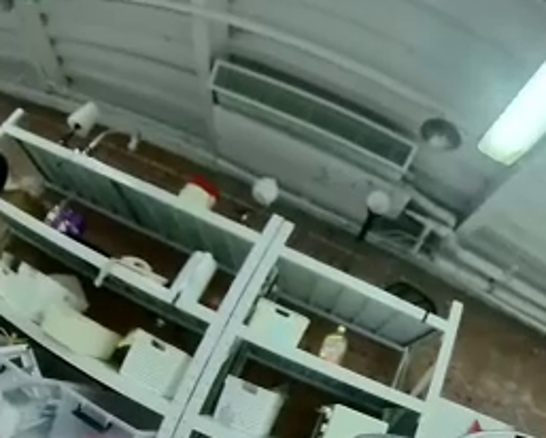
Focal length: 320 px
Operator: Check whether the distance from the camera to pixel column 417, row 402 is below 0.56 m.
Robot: no
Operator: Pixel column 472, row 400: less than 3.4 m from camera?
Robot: yes
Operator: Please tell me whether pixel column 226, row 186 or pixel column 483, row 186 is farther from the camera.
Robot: pixel column 226, row 186
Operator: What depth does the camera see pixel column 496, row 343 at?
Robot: approx. 1.89 m
